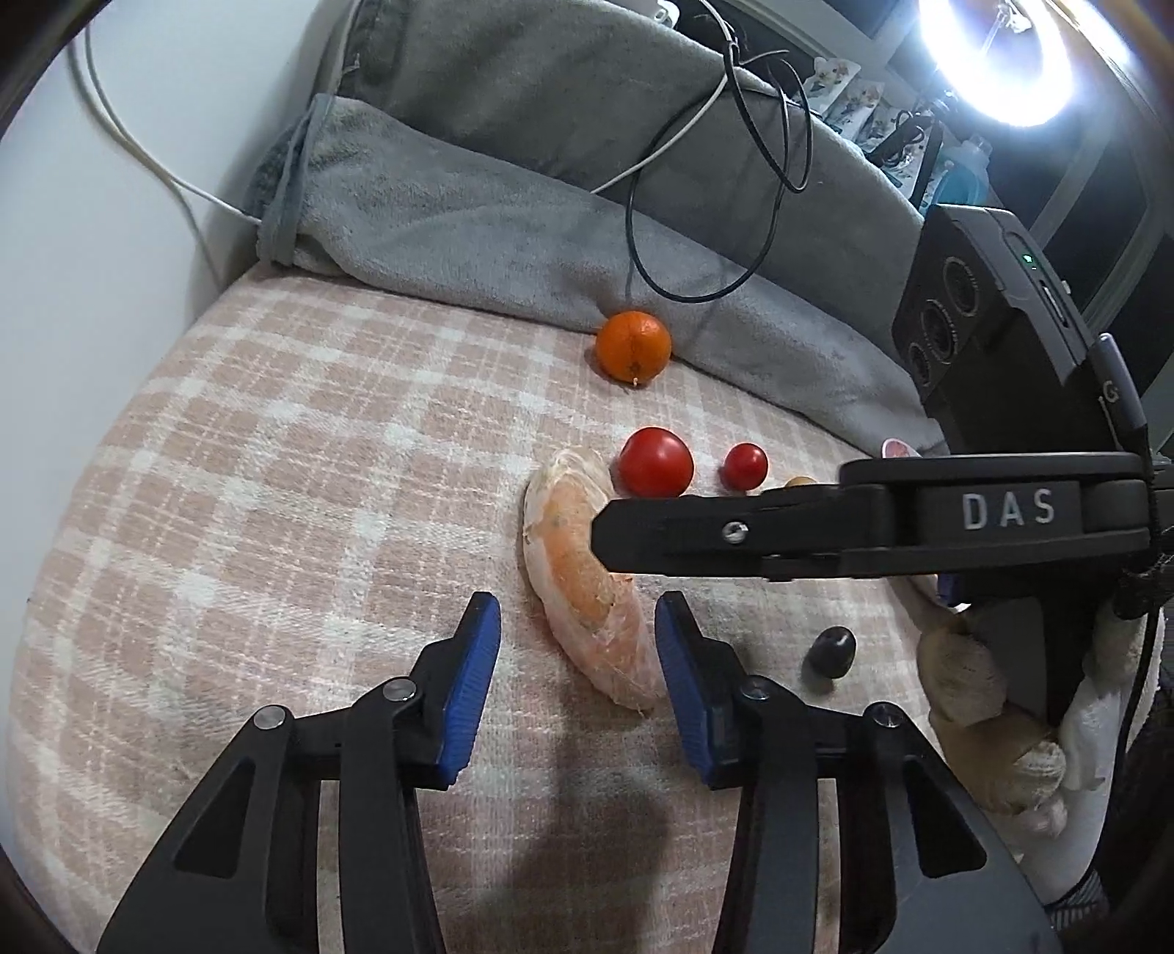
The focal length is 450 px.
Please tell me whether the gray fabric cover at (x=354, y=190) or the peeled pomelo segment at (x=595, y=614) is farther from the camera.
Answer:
the gray fabric cover
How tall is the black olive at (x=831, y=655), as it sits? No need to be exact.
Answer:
18 millimetres
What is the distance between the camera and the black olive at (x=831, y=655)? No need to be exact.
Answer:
170 millimetres
